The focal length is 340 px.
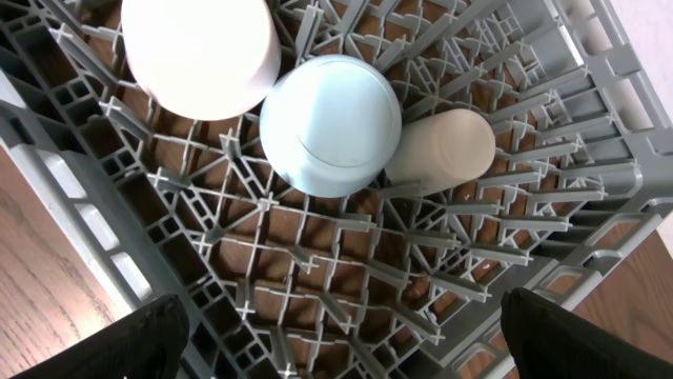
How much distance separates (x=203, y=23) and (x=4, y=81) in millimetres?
139

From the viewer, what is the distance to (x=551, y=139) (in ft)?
1.320

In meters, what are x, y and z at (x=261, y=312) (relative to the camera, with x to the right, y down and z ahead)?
(-0.073, 0.114, 0.319)

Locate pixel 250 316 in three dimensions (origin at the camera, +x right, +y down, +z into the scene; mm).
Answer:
(-82, 117, 316)

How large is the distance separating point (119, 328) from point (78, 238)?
0.174 m

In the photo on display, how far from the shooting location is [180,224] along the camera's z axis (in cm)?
29.6

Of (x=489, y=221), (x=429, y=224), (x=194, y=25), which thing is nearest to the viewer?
(x=194, y=25)

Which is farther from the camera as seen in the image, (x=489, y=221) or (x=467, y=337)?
(x=489, y=221)

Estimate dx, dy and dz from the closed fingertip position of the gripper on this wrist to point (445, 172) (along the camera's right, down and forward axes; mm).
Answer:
(84, -48, 172)

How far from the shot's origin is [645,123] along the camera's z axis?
14.02 inches

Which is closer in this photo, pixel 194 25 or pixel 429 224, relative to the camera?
pixel 194 25

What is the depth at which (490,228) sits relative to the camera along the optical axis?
38.7cm

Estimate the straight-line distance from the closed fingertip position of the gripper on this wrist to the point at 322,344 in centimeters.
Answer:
26.1

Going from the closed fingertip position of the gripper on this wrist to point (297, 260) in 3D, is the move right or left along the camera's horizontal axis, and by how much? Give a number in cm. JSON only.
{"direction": "left", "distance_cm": 3.5}

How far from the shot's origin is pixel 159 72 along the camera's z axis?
0.786ft

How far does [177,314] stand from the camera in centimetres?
9.1

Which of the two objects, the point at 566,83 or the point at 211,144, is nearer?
the point at 211,144

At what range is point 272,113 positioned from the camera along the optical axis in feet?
0.835

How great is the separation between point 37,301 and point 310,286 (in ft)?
0.745

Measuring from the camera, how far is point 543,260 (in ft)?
1.179

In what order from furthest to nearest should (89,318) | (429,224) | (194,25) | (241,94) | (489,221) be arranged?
(489,221) → (429,224) → (89,318) → (241,94) → (194,25)

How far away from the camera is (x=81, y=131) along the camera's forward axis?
11.04 inches

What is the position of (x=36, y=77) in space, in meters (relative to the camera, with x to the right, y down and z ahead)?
(-0.247, -0.092, 0.275)

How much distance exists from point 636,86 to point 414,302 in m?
0.314

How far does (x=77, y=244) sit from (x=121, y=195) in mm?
93

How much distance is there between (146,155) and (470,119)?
278mm

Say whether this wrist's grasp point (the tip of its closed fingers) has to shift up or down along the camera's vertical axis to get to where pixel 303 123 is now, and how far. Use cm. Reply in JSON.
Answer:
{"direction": "up", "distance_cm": 8.2}
